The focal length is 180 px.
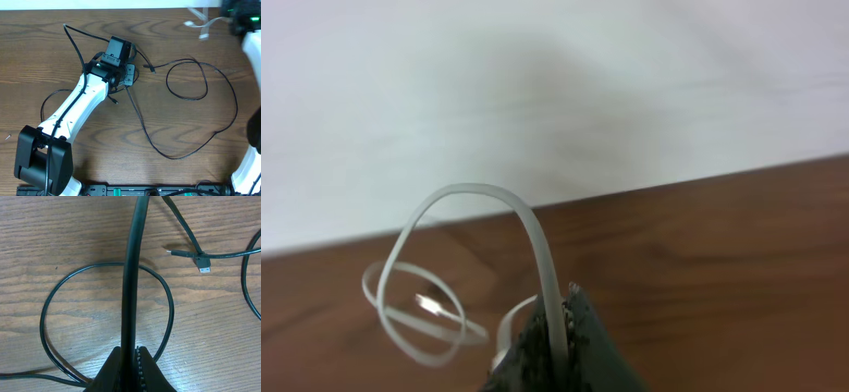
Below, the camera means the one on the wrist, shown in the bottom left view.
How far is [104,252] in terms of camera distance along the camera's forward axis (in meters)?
0.220

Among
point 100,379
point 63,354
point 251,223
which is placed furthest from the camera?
point 251,223

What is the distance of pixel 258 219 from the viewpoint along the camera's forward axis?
0.769ft

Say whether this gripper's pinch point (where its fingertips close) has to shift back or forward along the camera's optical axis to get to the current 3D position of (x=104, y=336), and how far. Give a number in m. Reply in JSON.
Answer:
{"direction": "forward", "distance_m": 0.120}

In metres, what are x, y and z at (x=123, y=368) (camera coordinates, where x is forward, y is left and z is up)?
(0.079, 0.003, -0.033)

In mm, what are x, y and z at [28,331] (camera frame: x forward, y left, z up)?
(210, 121, -45)

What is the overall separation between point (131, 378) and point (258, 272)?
9.28 inches

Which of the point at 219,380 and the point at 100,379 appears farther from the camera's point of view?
the point at 219,380

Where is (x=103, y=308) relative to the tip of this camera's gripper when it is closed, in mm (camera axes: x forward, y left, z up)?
(121, 32, 16)

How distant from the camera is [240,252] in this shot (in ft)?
0.748

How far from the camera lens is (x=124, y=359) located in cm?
8.0

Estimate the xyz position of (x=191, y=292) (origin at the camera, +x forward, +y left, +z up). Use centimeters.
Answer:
(22.4, -7.7, 0.2)

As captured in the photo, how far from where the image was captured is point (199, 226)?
0.229 meters

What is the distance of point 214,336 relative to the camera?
0.731ft

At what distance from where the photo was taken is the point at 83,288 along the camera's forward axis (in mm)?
216

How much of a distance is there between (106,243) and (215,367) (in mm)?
208

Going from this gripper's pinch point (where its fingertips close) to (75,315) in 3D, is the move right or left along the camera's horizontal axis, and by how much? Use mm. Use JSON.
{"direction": "left", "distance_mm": 66}

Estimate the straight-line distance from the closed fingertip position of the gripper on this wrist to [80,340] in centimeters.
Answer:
13.4

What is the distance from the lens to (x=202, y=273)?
0.226 metres

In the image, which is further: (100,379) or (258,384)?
(258,384)

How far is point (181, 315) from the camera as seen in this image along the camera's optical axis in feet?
0.727

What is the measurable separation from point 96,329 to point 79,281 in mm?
62

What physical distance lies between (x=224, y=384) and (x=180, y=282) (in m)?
0.140

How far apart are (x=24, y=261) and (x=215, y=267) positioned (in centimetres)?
23.9

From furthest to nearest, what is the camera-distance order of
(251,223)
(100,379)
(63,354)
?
(251,223) → (63,354) → (100,379)

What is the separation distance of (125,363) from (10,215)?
0.777 ft
